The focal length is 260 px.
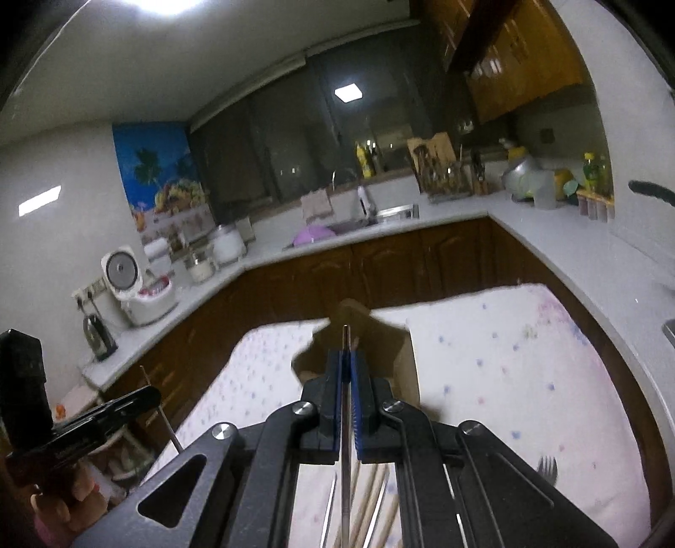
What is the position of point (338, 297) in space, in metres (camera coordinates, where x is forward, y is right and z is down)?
(1.475, -0.024, 0.049)

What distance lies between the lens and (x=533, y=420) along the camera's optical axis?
0.797ft

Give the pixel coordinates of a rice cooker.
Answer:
(135, 287)

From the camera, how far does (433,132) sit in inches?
59.06

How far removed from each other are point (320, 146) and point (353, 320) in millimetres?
1847

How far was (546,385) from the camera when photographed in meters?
0.276

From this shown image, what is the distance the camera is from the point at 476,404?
31.4 cm

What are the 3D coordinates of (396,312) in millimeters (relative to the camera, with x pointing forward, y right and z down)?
(591, 124, 53)

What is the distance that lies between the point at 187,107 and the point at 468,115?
7.568ft

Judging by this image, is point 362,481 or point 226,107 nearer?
point 362,481

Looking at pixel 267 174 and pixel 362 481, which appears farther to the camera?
pixel 267 174

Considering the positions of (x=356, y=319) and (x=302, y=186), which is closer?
(x=356, y=319)

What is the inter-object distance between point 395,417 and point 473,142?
6.377 ft

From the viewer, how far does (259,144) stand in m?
1.886

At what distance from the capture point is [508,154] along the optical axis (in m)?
1.196

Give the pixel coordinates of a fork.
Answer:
[546, 466]

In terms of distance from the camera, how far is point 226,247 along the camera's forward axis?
5.589 ft

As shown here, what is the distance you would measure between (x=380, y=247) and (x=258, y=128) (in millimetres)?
1571

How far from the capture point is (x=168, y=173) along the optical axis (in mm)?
1703
